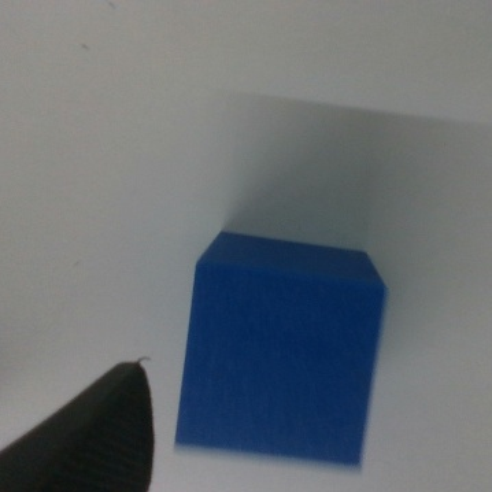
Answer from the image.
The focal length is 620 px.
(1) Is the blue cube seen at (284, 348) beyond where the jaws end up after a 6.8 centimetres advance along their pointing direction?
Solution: No
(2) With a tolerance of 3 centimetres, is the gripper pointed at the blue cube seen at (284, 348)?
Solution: Yes
